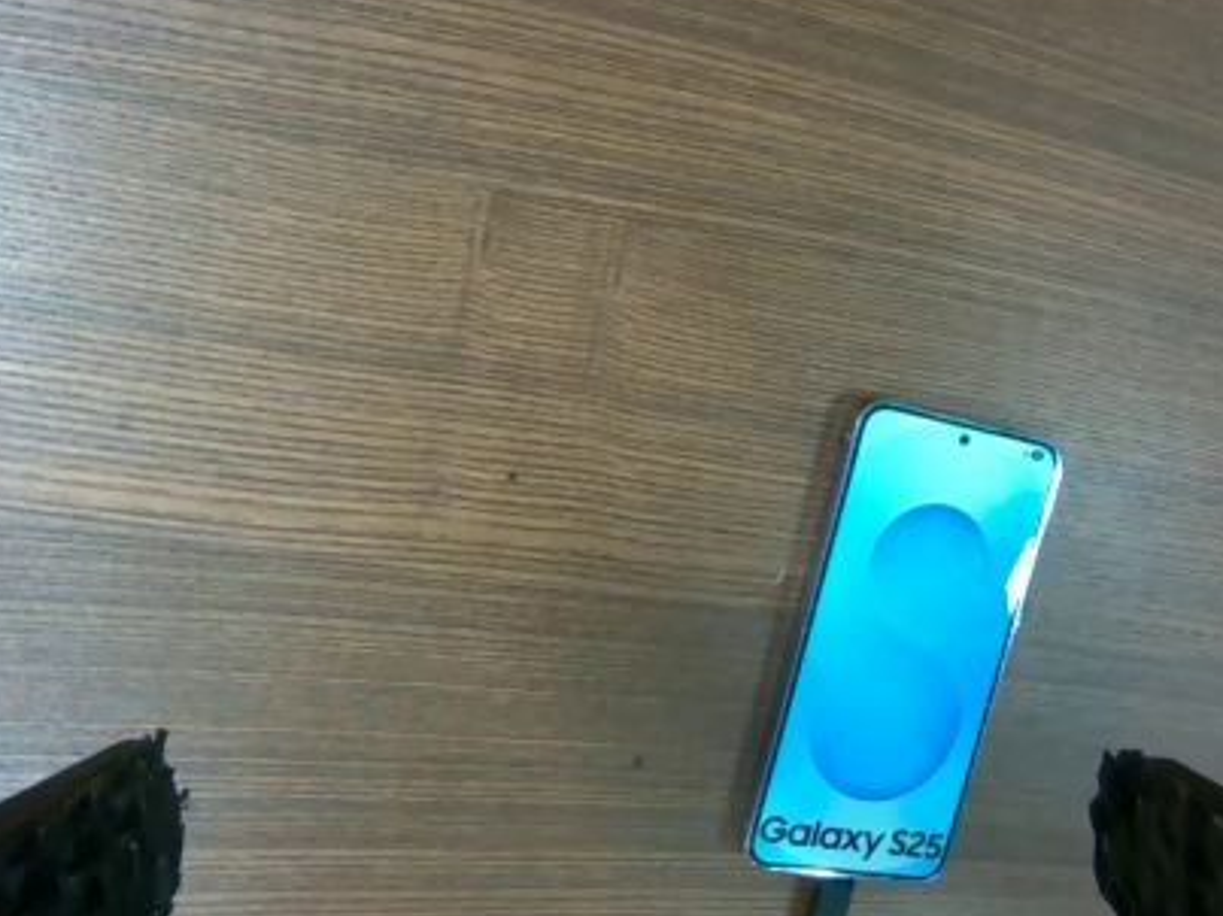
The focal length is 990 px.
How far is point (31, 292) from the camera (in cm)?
23.2
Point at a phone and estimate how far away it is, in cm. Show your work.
Position in the image: (948, 486)
Edge pixels: (846, 875), (965, 423)
Size in pixels = √((965 − 846)² + (875 − 423)²) = 467 px
Real size ≈ 14.5 cm
Depth = focal length × real size / size in pixels = 990 × 14.5 / 467 = 30.7 cm
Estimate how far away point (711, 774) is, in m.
0.298
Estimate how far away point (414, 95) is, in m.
0.248
